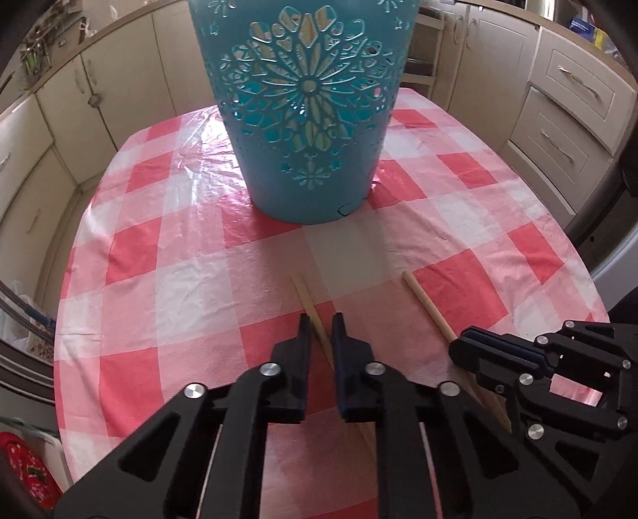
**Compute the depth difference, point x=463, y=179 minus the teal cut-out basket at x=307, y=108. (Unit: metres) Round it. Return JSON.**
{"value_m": 0.11}

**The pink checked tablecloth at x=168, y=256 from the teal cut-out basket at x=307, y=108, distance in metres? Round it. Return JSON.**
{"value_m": 0.14}

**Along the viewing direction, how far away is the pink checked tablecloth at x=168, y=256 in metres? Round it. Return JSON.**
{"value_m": 0.15}

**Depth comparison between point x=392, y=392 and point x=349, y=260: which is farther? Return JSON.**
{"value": "point x=349, y=260"}

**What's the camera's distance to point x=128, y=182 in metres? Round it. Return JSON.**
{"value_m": 0.20}

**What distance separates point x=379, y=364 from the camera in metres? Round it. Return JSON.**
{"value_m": 0.08}

